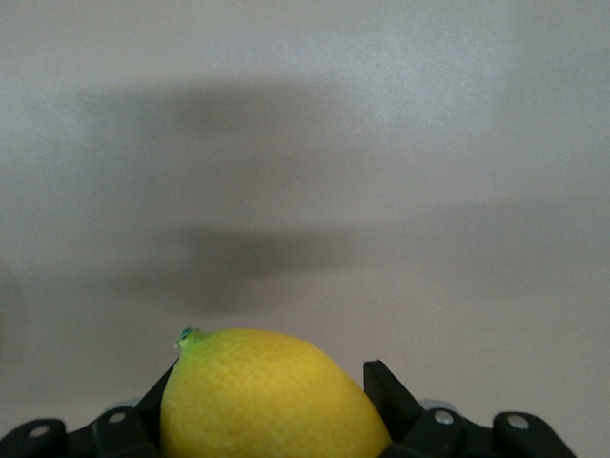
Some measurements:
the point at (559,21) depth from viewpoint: 22.3 cm
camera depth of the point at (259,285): 28.2 cm
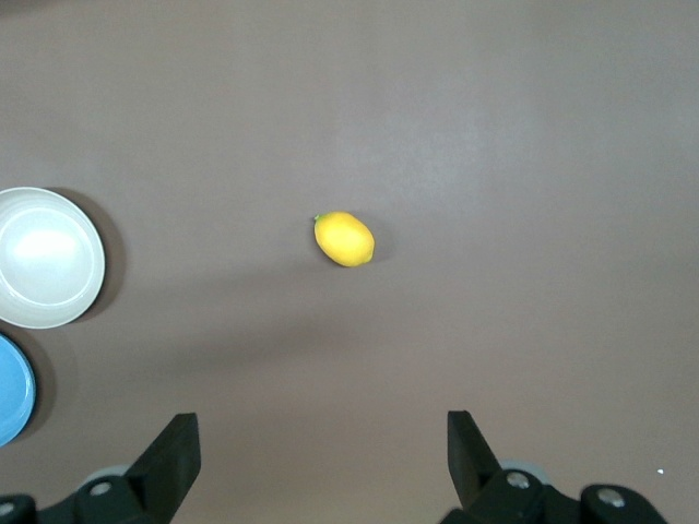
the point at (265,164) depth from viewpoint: 58.5 cm
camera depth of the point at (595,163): 57.4 cm
